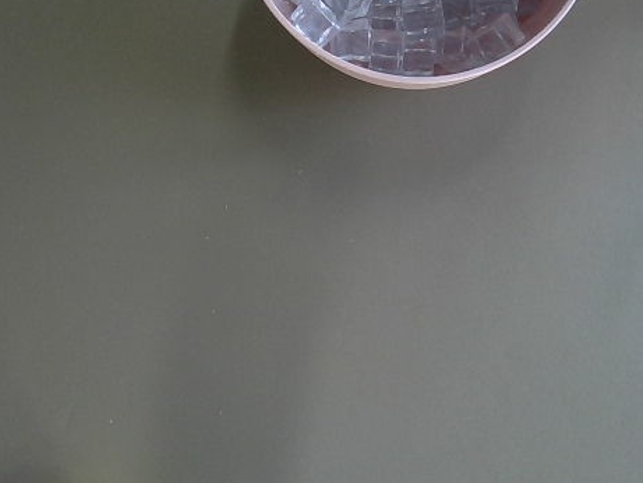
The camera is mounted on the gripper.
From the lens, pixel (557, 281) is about 41.8 cm away.
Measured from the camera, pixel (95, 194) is 43.9 cm away.
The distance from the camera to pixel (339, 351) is 42.5 cm.
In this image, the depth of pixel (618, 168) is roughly 42.0 cm.
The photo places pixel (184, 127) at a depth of 43.8 cm.
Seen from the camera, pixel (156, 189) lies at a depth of 43.7 cm.
